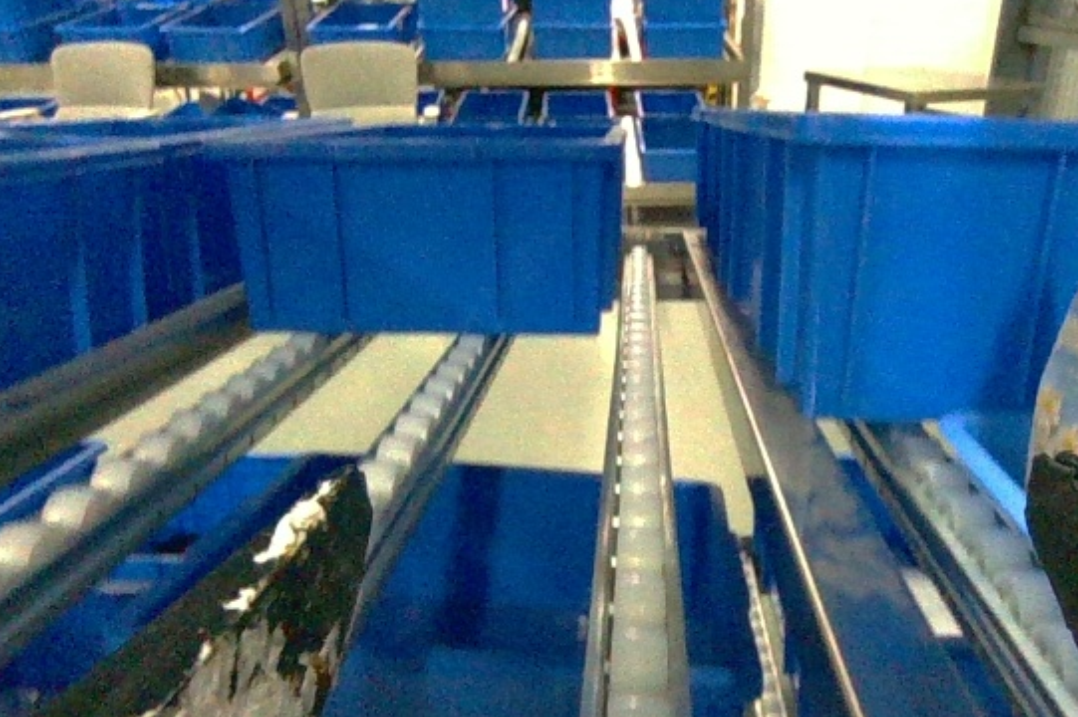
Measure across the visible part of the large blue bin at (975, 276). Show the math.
Actual size ≈ 16.2 cm
Endpoints: (972, 408), (980, 119)
Apparent size = sqrt((980 - 972)^2 + (408 - 119)^2) = 289 px
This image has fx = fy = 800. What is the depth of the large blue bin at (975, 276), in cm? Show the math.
Distance = focal length * actual size / apparent size = 800 * 16.2 / 289 = 44.8 cm
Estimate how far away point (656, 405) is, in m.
0.568
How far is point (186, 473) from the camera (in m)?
0.495
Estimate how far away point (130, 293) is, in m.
0.636
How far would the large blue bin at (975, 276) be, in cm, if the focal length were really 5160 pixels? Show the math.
Distance = focal length * actual size / apparent size = 5160 * 16.2 / 289 = 289.2 cm
